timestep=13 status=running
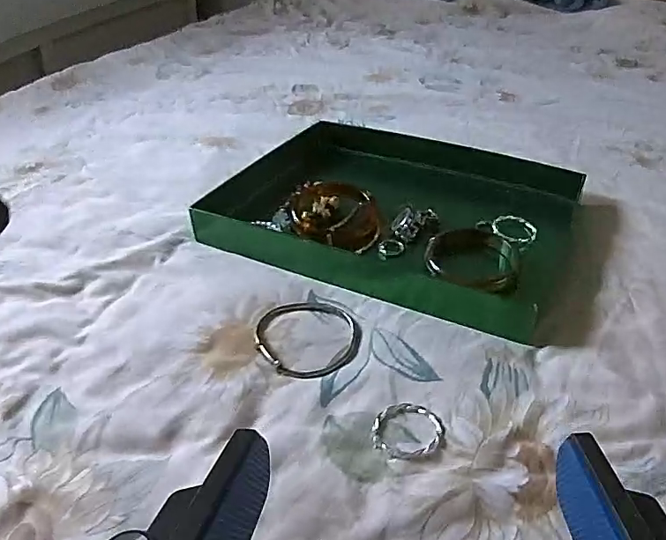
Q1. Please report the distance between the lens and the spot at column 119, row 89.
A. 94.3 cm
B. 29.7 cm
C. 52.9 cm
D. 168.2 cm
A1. A

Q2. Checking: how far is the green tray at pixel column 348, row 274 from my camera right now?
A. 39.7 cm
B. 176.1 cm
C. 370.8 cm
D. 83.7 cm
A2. A

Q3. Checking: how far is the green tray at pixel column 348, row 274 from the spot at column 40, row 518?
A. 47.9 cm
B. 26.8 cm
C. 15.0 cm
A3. B

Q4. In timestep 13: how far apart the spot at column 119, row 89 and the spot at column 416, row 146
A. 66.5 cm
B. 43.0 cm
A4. A

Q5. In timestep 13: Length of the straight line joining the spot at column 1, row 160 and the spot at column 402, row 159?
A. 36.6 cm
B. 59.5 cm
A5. B

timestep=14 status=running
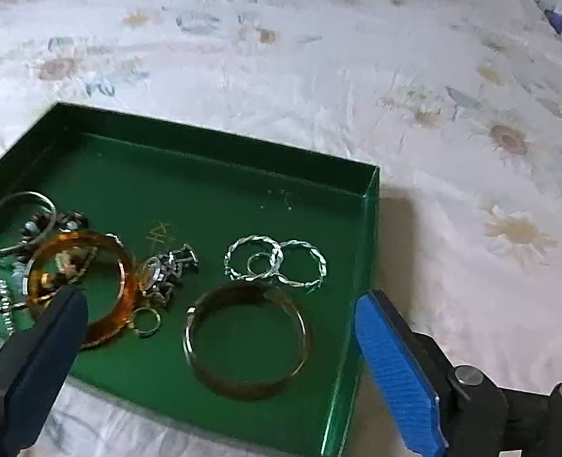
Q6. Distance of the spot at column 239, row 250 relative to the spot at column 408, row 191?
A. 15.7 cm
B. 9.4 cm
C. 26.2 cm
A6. A

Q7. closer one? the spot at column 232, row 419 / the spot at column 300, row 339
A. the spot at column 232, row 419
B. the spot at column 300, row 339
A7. A

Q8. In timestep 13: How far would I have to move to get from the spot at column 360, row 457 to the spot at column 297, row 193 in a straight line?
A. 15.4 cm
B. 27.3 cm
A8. B

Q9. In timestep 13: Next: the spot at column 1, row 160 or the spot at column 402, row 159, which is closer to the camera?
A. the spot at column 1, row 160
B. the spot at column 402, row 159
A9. B

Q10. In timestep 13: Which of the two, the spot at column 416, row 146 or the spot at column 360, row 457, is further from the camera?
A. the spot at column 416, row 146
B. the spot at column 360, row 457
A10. A

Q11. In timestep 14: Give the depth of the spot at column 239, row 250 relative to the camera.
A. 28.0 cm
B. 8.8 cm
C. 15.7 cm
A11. A

